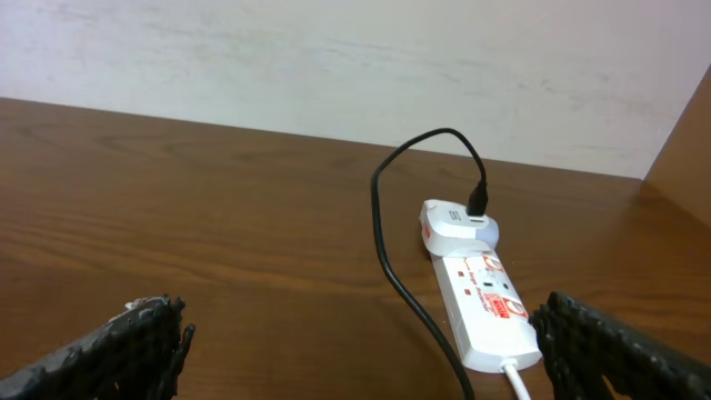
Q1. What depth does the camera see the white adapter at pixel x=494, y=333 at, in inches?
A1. 10.7 in

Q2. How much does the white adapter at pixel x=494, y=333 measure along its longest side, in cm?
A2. 15.0 cm

